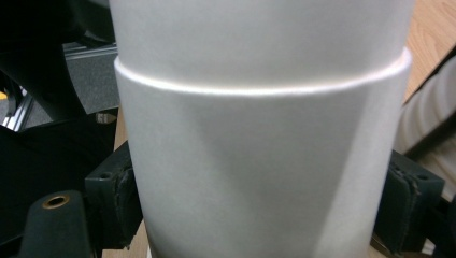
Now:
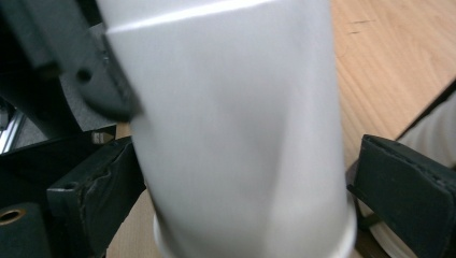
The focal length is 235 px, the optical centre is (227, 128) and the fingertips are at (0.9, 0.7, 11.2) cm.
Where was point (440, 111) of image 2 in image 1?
[433, 81]
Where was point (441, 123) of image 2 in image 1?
[433, 91]
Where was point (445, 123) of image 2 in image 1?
[437, 90]
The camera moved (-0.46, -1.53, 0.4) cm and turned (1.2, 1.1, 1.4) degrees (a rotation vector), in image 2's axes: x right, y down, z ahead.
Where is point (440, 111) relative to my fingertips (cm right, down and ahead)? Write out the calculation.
Same point in image 1: (433, 81)
Lens distortion: small
Corrected for the turn = (433, 81) rotated by (-1.2, -1.1, -1.4) degrees = (423, 82)
Disparity in y = 82 - 111 = -29 px
Pixels from centre = 82 - 128 = -46 px
Depth = (focal length · move down - pixels from centre · move ahead) / disparity = (235 · (-1.53) - (-46) · 0.4) / (-29) = (-359.55 - (-18.4)) / (-29) = -341.15 / (-29) = 11.8 cm
Right of the camera = (x - centre x) · depth / focal length = (440 - 227) · 11.8 / 235 = 10.7 cm
Down from the camera = (y - centre y) · depth / focal length = (111 - 128) · 11.8 / 235 = -0.9 cm
Offset = (right, down, depth) - fingertips = (10.7, -0.9, 11.8) - (0.9, 0.7, 11.2) = (9.8, -1.6, 0.6) cm
Would closing now pinch that exact spot? no
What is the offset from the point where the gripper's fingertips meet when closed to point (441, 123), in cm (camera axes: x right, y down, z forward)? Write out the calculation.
Same point in image 1: (433, 91)
Lens distortion: small
Corrected for the turn = (433, 91) rotated by (-1.2, -1.1, -1.4) degrees = (424, 92)
Disparity in y = 92 - 123 = -31 px
Pixels from centre = 92 - 128 = -36 px
Depth = (focal length · move down - pixels from centre · move ahead) / disparity = (235 · (-1.53) - (-36) · 0.4) / (-31) = (-359.55 - (-14.4)) / (-31) = -345.15 / (-31) = 11.1 cm
Right of the camera = (x - centre x) · depth / focal length = (441 - 227) · 11.1 / 235 = 10.1 cm
Down from the camera = (y - centre y) · depth / focal length = (123 - 128) · 11.1 / 235 = -0.2 cm
Offset = (right, down, depth) - fingertips = (10.1, -0.2, 11.1) - (0.9, 0.7, 11.2) = (9.2, -0.9, -0.1) cm
Would closing now pinch that exact spot? no
